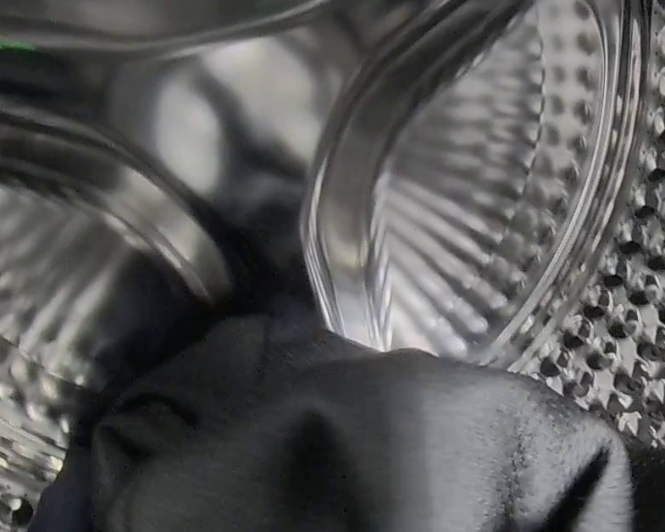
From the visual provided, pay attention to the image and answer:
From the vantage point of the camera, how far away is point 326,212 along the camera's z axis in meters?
0.217

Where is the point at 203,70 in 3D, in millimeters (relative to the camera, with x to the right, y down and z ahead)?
(-58, -83, 194)

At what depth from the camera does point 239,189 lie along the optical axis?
0.220 metres

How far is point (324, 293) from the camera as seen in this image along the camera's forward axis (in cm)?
23.6

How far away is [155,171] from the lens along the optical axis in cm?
21.2

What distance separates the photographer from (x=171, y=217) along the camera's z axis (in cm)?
21.7

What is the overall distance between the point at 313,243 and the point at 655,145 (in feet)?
0.768

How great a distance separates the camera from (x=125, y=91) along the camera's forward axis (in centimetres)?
19.5

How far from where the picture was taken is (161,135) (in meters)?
0.206

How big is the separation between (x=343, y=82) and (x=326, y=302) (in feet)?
0.352

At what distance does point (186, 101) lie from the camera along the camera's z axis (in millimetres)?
200

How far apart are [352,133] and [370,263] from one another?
0.069 metres

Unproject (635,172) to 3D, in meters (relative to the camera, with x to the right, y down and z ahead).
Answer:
(0.205, -0.076, 0.262)

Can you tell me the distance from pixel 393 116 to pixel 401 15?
0.155 feet

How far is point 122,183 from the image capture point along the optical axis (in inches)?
8.24

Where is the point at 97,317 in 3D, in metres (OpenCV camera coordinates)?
(-0.128, 0.023, 0.241)

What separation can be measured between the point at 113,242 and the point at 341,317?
122 millimetres

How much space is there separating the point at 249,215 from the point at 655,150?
258mm
